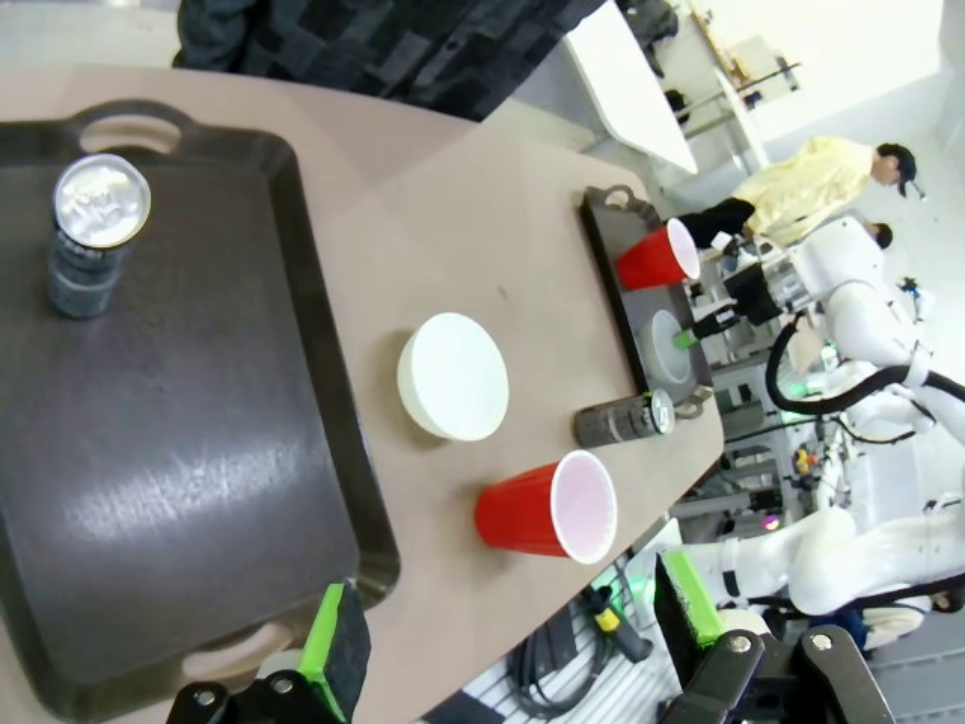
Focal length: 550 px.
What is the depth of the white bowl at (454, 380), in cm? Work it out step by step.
Real size ≈ 11.1 cm
Opposite edges: (452, 312), (452, 439)
Apparent size = 439 − 312 = 127 px
Depth = focal length × real size / apparent size = 550 × 11.1 / 127 = 48.1 cm
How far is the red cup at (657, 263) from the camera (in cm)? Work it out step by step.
Real size ≈ 7.7 cm
Opposite edges: (652, 233), (661, 284)
Apparent size = √((661 − 652)² + (284 − 233)²) = 52 px
Depth = focal length × real size / apparent size = 550 × 7.7 / 52 = 81.4 cm
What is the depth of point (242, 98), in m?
0.414
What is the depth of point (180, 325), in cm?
33.9
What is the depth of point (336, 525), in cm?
39.4
